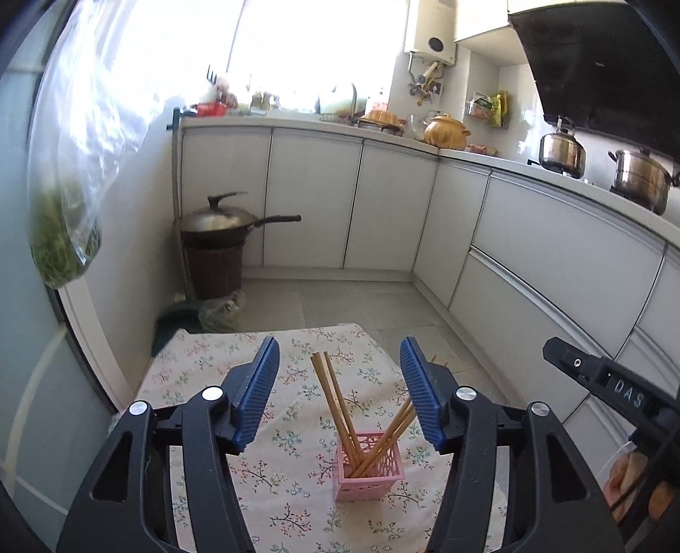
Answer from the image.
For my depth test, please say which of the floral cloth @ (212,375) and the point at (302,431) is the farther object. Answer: floral cloth @ (212,375)
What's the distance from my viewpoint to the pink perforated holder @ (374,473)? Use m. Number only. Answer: 0.286
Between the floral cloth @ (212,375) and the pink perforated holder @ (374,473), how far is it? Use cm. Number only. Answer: 33.7
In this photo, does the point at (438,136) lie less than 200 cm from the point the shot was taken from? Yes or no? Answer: Yes.
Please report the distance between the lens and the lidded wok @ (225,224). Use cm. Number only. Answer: 84.3
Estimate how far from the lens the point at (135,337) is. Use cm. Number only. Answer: 62.8
